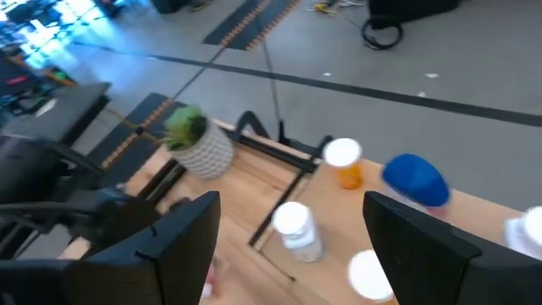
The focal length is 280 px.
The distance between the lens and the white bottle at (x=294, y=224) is 30.3 cm.
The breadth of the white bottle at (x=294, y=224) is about 4.2 cm.
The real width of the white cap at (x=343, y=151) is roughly 4.9 cm.
